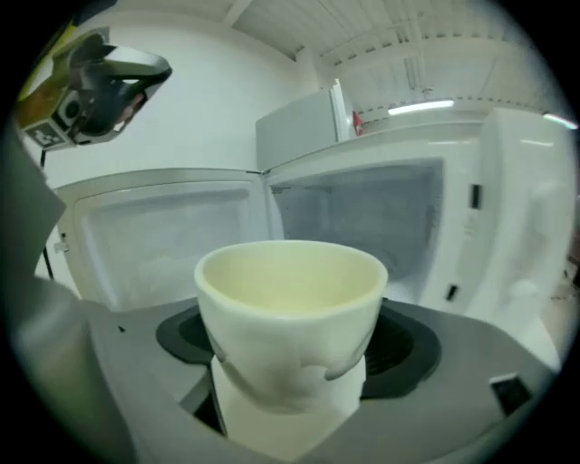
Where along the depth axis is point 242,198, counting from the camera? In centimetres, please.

24.0 centimeters.

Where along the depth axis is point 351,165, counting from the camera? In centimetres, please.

14.5 centimeters.

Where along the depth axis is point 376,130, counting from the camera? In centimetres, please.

249.2 centimeters.

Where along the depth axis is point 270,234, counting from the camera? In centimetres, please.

29.3 centimeters.

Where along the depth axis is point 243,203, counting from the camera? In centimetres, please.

24.3 centimeters.

